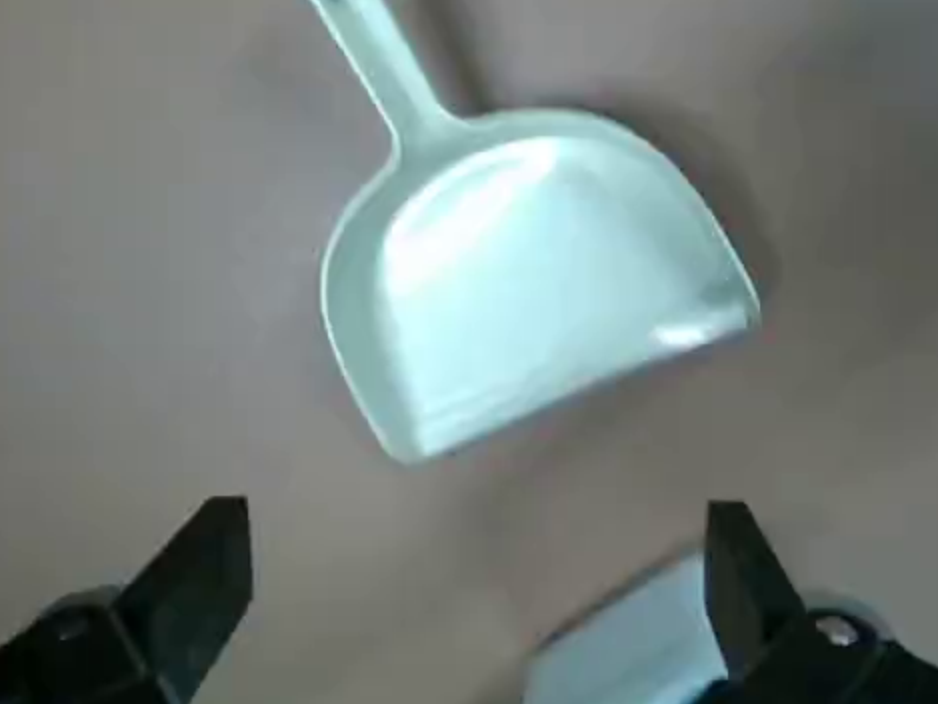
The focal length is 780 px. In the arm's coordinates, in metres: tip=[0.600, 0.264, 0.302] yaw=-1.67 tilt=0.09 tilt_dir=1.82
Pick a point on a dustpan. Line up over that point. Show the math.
Dustpan: at (521, 269)
Going straight down, the gripper lands at: (562, 264)
Error right in the image ≈ -0.025 m
Error up in the image ≈ -0.002 m
Image right, in the arm's axes = (cos(yaw), sin(yaw)) = (cos(-1.67), sin(-1.67)) = (-0.099, -0.995)
Image up, in the arm's axes = (-sin(yaw), cos(yaw)) = (0.995, -0.099)
Move = error right · image right + error up · image up = -0.025 · (-0.099, -0.995) + (-0.002) · (0.995, -0.099) = (0.000, 0.025) m
Goal = tip + move = (0.600, 0.264) + (0.000, 0.025) = (0.600, 0.289) m
Length of the move = √(0.000² + 0.025²) = 0.025 m
Lined up already (within 0.02 m)? 0.025 ≥ 0.02, so no
